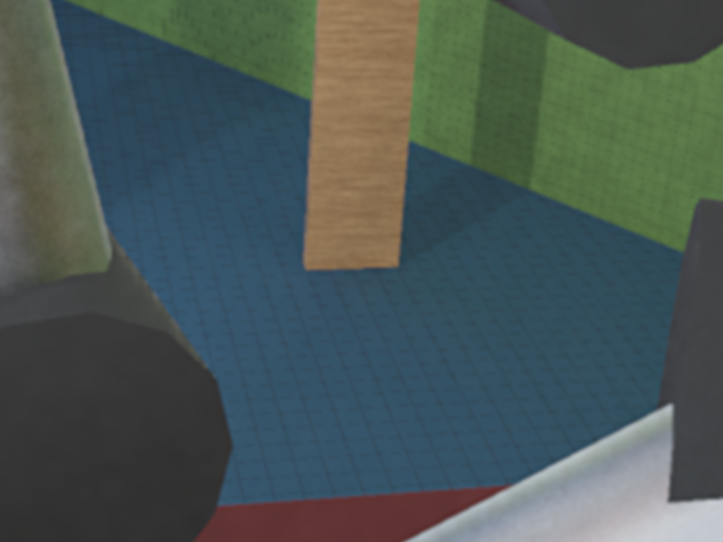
Prompt: Nearer to camera: the spot at (26, 126), or the spot at (236, 371)?
Response: the spot at (26, 126)

Prompt: Of the spot at (154, 387) and the spot at (375, 439), which sits deeper in the scene?
Response: the spot at (375, 439)

Prompt: Please determine how far apart the spot at (154, 387) and the spot at (236, 371) are. [inches] No need to be exact.
Response: approximately 86 inches

Prompt: Say the depth of the spot at (12, 429). [inches] No need to be exact.
Response: approximately 14 inches

Prompt: Along the viewing direction, how far away is the spot at (80, 164), in inches? No need to be exact.
Response: approximately 14 inches

